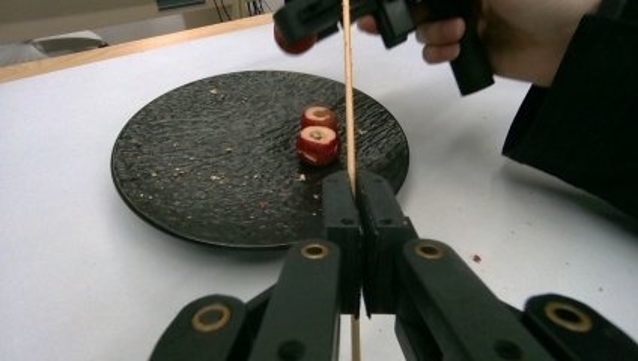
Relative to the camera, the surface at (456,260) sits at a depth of 3 inches.
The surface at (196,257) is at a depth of 7 inches.
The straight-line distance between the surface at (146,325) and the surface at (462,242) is 7 inches.
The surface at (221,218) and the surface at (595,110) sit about 9 inches from each other.
